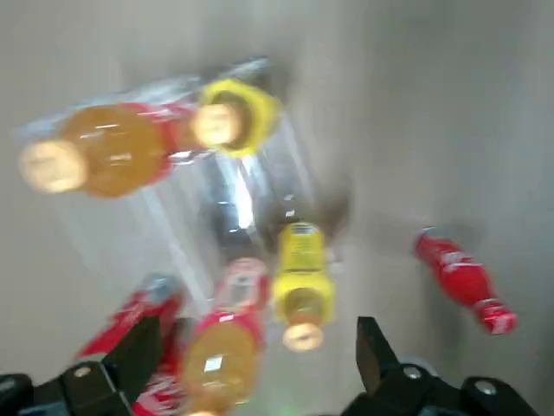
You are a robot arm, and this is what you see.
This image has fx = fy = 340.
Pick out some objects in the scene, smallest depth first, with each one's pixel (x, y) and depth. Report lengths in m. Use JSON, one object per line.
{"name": "yellow label bottle", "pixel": [234, 118], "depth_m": 0.242}
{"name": "yellow label bottle", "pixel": [304, 292], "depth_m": 0.329}
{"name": "red coca-cola can", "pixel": [161, 295], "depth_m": 0.352}
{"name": "red coca-cola bottle", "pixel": [466, 281], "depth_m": 0.366}

